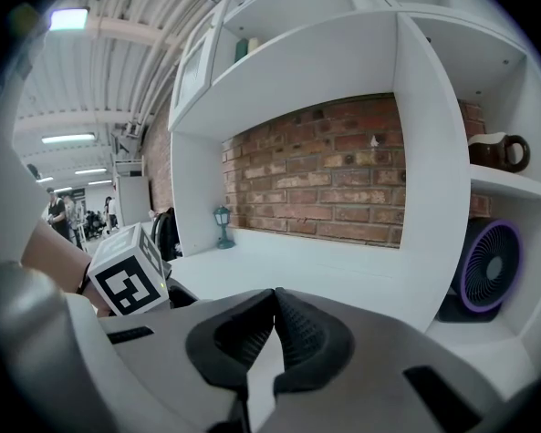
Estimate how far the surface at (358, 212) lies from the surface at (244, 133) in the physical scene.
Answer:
63.3 cm
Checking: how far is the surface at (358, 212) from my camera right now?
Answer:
40.7 cm
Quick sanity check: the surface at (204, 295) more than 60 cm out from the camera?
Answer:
no
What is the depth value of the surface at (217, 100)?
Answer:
32.0 cm
